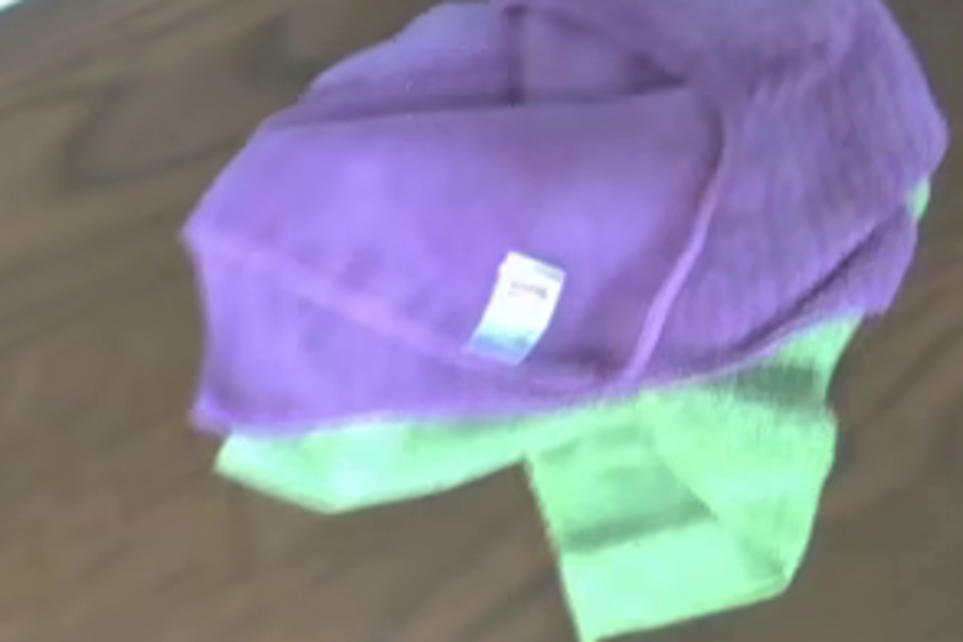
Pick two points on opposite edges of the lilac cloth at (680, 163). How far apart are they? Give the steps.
Actual size ≈ 26.3 cm
Edge pixels: (203, 201), (945, 142)
Size in pixels = √((945 - 203)² + (201 - 142)²) = 744 px
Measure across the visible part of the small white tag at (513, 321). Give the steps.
Actual size ≈ 3.5 cm
Edge pixels: (498, 359), (538, 262)
Size in pixels = √((538 - 498)² + (359 - 262)²) = 105 px
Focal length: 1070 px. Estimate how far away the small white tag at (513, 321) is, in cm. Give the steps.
Distance = focal length × actual size / size in pixels = 1070 × 3.5 / 105 = 35.7 cm
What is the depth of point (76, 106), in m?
0.46
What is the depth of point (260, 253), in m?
0.38
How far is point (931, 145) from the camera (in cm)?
36.7
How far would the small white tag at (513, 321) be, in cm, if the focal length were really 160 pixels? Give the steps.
Distance = focal length × actual size / size in pixels = 160 × 3.5 / 105 = 5.3 cm
